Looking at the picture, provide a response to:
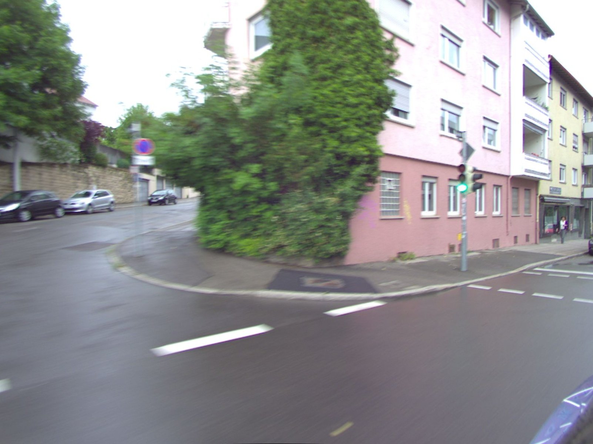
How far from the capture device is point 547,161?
22.2 meters

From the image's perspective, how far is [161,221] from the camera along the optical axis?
17766 mm

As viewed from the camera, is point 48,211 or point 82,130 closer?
point 48,211

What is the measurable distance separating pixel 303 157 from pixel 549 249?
14.6 metres

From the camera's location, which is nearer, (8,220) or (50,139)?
(8,220)

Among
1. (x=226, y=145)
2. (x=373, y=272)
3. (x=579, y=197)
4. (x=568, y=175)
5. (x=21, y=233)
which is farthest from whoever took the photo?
(x=579, y=197)

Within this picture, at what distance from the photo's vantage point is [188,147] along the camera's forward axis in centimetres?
979

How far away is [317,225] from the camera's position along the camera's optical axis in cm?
962

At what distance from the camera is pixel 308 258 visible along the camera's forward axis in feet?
31.6

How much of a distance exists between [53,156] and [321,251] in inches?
1021

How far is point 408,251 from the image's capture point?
13119mm

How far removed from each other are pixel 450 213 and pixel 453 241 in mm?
1137

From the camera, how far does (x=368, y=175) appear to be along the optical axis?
11026mm

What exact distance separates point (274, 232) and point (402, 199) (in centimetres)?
537

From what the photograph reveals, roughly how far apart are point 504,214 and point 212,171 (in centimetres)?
1608

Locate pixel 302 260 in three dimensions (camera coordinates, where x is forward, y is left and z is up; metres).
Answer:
(9.82, -0.15, -0.99)

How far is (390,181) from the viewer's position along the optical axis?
488 inches

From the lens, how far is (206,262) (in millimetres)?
9030

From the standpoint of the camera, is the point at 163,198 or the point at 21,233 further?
the point at 163,198

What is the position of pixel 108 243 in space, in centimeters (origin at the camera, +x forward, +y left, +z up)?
(1147, 599, -67)

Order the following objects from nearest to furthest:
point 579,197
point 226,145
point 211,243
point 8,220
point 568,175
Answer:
1. point 211,243
2. point 226,145
3. point 8,220
4. point 568,175
5. point 579,197

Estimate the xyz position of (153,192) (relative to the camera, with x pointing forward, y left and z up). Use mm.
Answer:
(33973, 13466, 2693)

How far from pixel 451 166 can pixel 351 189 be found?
7258 millimetres
